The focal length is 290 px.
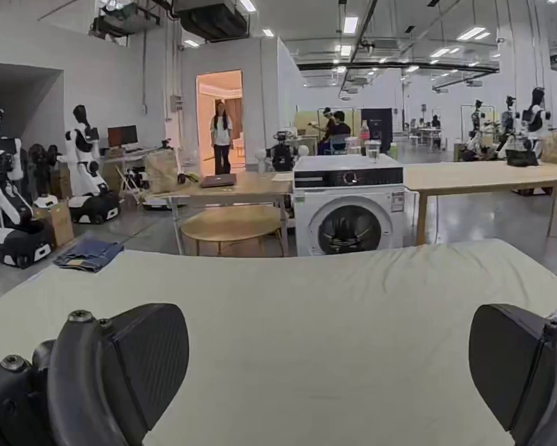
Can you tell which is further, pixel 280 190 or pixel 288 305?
pixel 280 190

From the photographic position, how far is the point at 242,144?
6603mm

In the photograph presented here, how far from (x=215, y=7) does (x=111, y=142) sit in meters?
3.109

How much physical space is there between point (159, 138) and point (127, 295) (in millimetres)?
5722

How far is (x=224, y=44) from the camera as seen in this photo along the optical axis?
5.667 metres

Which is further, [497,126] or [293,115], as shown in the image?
[293,115]

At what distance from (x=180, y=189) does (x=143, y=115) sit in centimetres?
504.5

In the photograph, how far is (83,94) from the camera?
4.197 meters

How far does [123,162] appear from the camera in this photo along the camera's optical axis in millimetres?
4352

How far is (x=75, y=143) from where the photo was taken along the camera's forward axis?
10.259 ft

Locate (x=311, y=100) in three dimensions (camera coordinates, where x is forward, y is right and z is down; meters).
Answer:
(7.352, 0.849, -3.320)

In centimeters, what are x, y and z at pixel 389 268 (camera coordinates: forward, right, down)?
(96.3, 38.2, 17.0)

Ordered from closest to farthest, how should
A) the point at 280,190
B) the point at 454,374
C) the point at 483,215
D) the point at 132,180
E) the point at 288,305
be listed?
1. the point at 454,374
2. the point at 288,305
3. the point at 280,190
4. the point at 483,215
5. the point at 132,180

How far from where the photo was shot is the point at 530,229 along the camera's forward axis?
2.158 meters

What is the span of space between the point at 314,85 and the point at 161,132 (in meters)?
4.256

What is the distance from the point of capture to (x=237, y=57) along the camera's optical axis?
5747mm

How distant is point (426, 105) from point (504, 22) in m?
3.125

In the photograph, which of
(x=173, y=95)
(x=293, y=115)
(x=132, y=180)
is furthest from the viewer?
(x=293, y=115)

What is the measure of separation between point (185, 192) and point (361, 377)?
1435 millimetres

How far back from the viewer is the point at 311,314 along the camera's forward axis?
792mm

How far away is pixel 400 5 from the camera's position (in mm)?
6177

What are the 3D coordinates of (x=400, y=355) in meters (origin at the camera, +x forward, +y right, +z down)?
(0.583, 0.261, 0.313)
